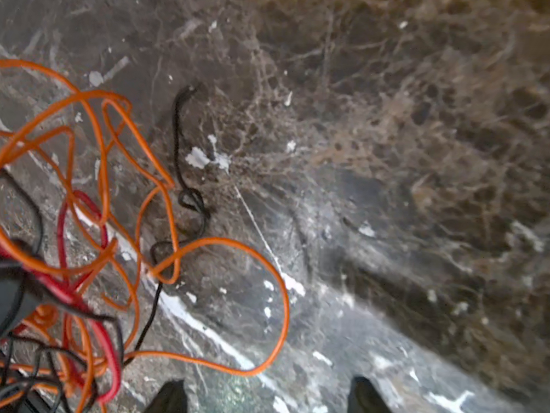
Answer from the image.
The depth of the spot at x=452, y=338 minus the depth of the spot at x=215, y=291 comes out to -4.5 cm.
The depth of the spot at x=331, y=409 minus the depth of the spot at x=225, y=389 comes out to -2.7 cm.
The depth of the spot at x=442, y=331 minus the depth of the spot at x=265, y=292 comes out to -3.0 cm.
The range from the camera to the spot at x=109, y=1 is 14.3 cm.
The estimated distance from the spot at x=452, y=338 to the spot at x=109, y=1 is 16.5 cm.
